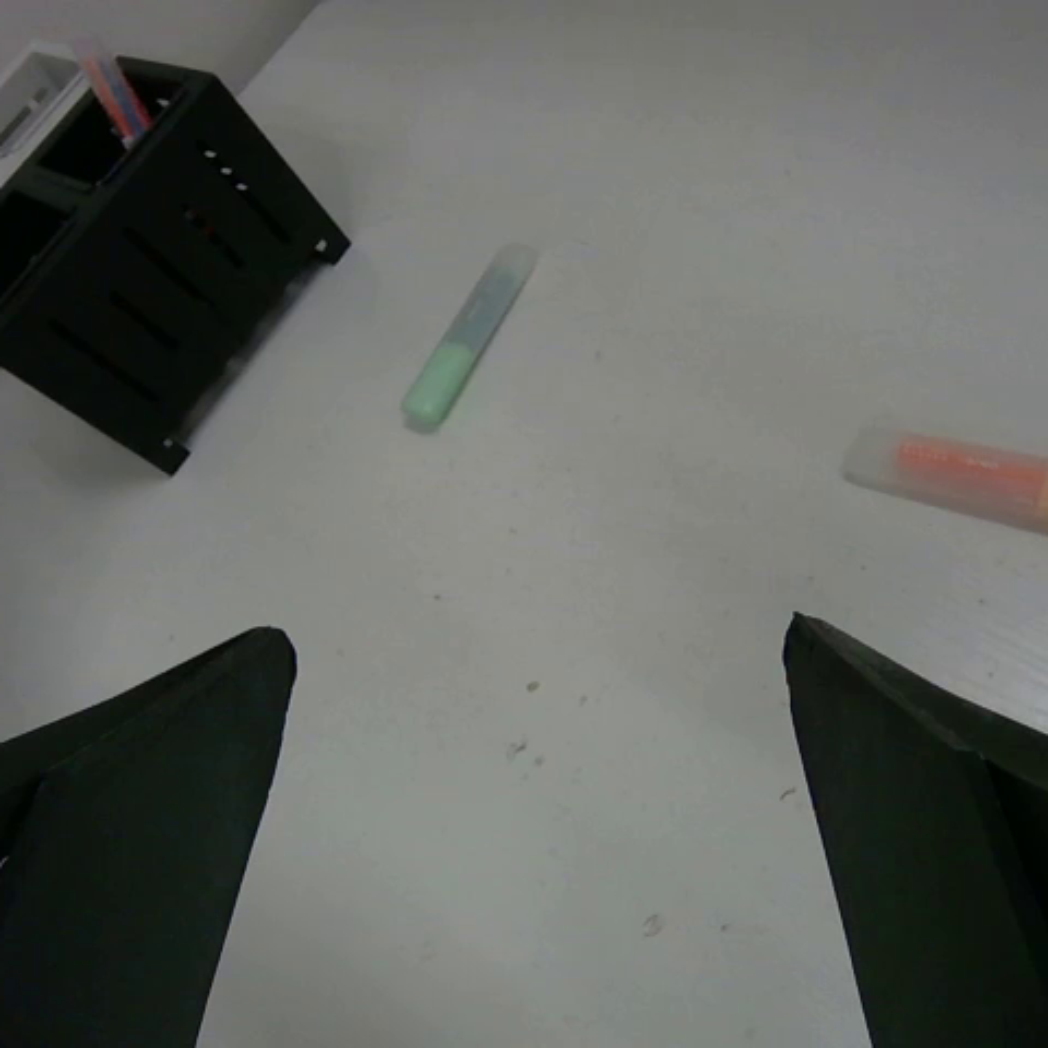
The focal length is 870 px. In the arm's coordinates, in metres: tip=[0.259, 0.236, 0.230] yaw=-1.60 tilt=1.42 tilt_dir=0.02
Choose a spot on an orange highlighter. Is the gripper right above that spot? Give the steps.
Orange highlighter: pixel (987, 481)
Spot straight below the gripper: (754, 848)
Error right in the picture ~ 0.108 m
Error up in the picture ~ 0.122 m
Picture right, in the arm's axes = (cos(yaw), sin(yaw)) = (cos(-1.60), sin(-1.60)) = (-0.029, -1.000)
Picture up, in the arm's axes = (-sin(yaw), cos(yaw)) = (1.000, -0.029)
Move = error right * picture right + error up * picture up = 0.108 * (-0.029, -1.000) + 0.122 * (1.000, -0.029) = (0.119, -0.112) m
New position = tip + move = (0.259, 0.236) + (0.119, -0.112) = (0.378, 0.124) m
Distance to move = sqrt(0.119**2 + (-0.112)**2) = 0.163 m
Lined up (within 0.02 m)? 0.163 >= 0.02, so no
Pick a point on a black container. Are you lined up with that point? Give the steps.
Black container: pixel (138, 263)
Spot straight below the gripper: (754, 848)
Error right in the picture ~ -0.270 m
Error up in the picture ~ 0.297 m
Picture right, in the arm's axes = (cos(yaw), sin(yaw)) = (cos(-1.60), sin(-1.60)) = (-0.029, -1.000)
Picture up, in the arm's axes = (-sin(yaw), cos(yaw)) = (1.000, -0.029)
Move = error right * picture right + error up * picture up = -0.270 * (-0.029, -1.000) + 0.297 * (1.000, -0.029) = (0.305, 0.261) m
New position = tip + move = (0.259, 0.236) + (0.305, 0.261) = (0.564, 0.497) m
Distance to move = sqrt(0.305**2 + 0.261**2) = 0.401 m
Lined up (within 0.02 m)? 0.401 >= 0.02, so no
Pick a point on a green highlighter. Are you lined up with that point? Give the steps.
Green highlighter: pixel (439, 383)
Spot straight below the gripper: (754, 848)
Error right in the picture ~ -0.131 m
Error up in the picture ~ 0.238 m
Picture right, in the arm's axes = (cos(yaw), sin(yaw)) = (cos(-1.60), sin(-1.60)) = (-0.029, -1.000)
Picture up, in the arm's axes = (-sin(yaw), cos(yaw)) = (1.000, -0.029)
Move = error right * picture right + error up * picture up = -0.131 * (-0.029, -1.000) + 0.238 * (1.000, -0.029) = (0.242, 0.124) m
New position = tip + move = (0.259, 0.236) + (0.242, 0.124) = (0.501, 0.360) m
Distance to move = sqrt(0.242**2 + 0.124**2) = 0.272 m
Lined up (within 0.02 m)? 0.272 >= 0.02, so no
